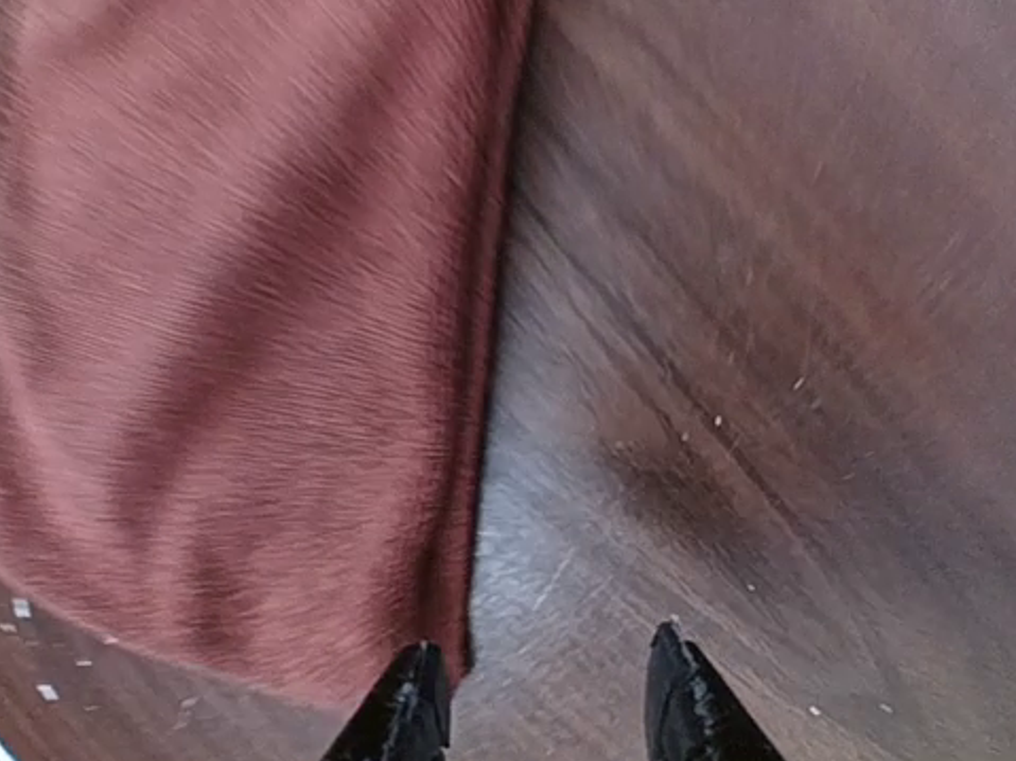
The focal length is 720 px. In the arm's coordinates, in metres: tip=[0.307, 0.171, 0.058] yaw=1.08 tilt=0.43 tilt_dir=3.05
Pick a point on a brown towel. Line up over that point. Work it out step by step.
Brown towel: pixel (255, 47)
Going straight down, the gripper lands at: (588, 558)
Offset right in the picture ~ -0.070 m
Offset up in the picture ~ 0.108 m
Picture right, in the arm's axes = (cos(yaw), sin(yaw)) = (cos(1.08), sin(1.08)) = (0.471, 0.882)
Picture up, in the arm's axes = (-sin(yaw), cos(yaw)) = (-0.882, 0.471)
Move = offset right * picture right + offset up * picture up = -0.070 * (0.471, 0.882) + 0.108 * (-0.882, 0.471) = (-0.128, -0.011) m
Goal = tip + move = (0.307, 0.171) + (-0.128, -0.011) = (0.179, 0.160) m
Distance to move = sqrt((-0.128)**2 + (-0.011)**2) = 0.128 m
Lined up already (within 0.02 m)? 0.128 >= 0.02, so no
